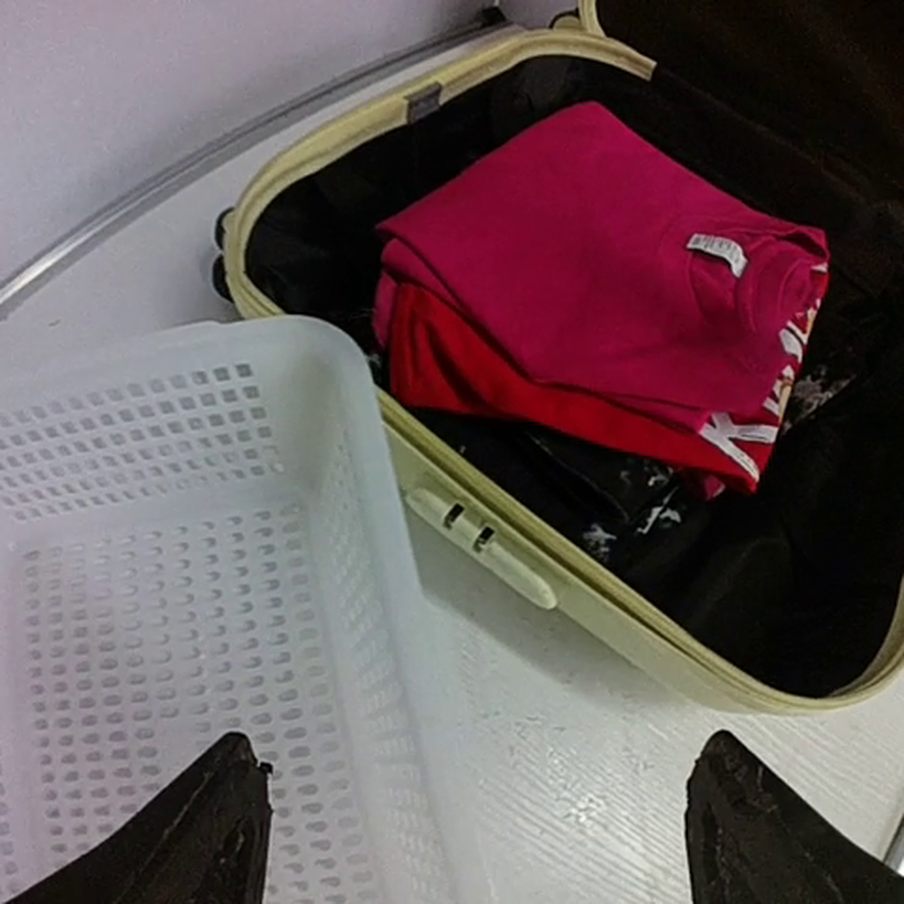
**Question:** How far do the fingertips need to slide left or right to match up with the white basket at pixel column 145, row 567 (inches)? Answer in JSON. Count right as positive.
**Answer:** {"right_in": -7.3}

